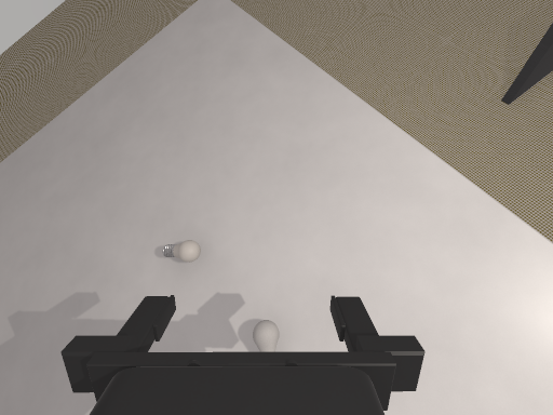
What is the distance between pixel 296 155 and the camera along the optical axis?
0.291 metres

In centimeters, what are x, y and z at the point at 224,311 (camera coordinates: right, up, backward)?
(-5.1, -10.2, -25.4)

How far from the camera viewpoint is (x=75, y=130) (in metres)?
0.440

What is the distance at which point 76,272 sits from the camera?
0.330 meters

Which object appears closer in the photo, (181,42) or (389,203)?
(389,203)

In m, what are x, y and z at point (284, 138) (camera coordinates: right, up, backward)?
(0.009, 0.080, -0.304)

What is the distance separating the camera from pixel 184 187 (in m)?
0.324

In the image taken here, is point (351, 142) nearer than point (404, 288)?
No

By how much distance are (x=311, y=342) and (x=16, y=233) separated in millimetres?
459

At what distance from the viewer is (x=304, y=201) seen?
26.9 cm

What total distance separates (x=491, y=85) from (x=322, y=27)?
1.023 metres

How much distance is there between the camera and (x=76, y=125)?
0.444 m

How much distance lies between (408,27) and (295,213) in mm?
1721

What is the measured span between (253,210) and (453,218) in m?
0.186

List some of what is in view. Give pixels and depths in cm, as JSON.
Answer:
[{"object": "bulb", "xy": [266, 336], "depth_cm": 21.4}]

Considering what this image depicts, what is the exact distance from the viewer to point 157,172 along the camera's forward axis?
0.348 m

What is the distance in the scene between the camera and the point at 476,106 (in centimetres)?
119.2

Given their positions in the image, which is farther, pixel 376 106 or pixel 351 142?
pixel 376 106
